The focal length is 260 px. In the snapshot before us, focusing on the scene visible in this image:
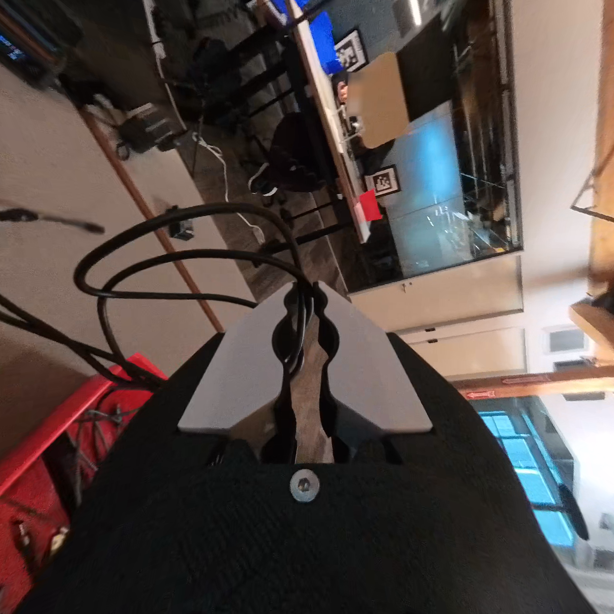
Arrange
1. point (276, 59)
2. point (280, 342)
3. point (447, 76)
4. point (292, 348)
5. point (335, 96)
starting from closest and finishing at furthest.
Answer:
1. point (280, 342)
2. point (292, 348)
3. point (447, 76)
4. point (335, 96)
5. point (276, 59)

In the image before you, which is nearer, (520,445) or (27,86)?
(27,86)

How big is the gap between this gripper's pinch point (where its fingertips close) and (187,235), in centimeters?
46.4

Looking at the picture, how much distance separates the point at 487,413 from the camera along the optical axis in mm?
4770

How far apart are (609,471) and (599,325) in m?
1.84

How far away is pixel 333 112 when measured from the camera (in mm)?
1586

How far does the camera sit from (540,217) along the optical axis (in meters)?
3.14

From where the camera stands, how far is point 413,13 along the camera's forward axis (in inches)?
45.81

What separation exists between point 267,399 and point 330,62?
205.1 cm

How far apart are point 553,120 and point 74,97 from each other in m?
4.07

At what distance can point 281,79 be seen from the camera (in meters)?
3.28

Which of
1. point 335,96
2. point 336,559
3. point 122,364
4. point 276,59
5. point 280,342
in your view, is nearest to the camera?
point 336,559

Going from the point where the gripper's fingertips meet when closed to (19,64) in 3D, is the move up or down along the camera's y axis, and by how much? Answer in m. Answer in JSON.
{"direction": "up", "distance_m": 0.293}

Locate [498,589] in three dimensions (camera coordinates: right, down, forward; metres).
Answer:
(0.028, 0.042, 0.038)

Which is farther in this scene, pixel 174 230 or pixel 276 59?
pixel 276 59

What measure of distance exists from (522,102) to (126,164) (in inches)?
152.88

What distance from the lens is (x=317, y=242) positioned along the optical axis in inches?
139.44

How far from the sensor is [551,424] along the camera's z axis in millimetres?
4006

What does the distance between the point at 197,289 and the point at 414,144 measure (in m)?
3.61

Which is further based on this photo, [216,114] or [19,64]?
[216,114]

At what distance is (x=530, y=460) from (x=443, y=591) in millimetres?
6067

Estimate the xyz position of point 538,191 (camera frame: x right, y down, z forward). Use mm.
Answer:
(2709, -1358, 3017)

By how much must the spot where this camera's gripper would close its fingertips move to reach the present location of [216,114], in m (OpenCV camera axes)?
(-0.630, -1.336, 1.651)

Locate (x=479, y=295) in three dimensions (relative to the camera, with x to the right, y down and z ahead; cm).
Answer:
(256.1, -16.4, 383.0)

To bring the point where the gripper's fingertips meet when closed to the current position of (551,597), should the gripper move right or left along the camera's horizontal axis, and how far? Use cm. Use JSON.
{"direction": "right", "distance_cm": 3.8}

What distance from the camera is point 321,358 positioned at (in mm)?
2812

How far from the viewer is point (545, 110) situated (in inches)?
105.06
